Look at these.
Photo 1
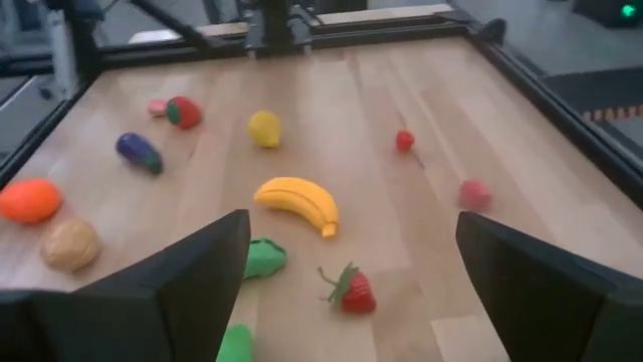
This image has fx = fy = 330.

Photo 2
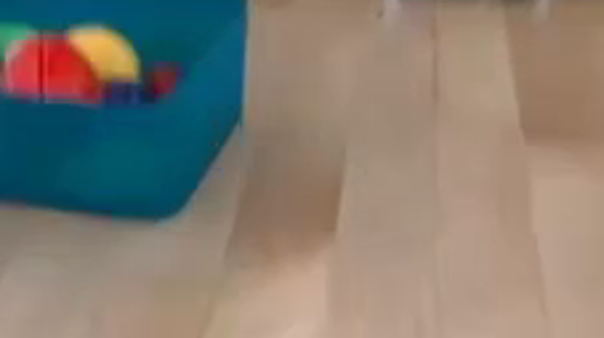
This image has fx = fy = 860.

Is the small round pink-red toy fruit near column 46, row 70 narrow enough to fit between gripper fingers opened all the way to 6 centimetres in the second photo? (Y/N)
Y
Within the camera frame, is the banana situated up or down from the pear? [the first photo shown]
down
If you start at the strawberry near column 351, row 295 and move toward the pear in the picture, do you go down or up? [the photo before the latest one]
up
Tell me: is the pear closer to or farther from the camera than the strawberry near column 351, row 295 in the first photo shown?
farther
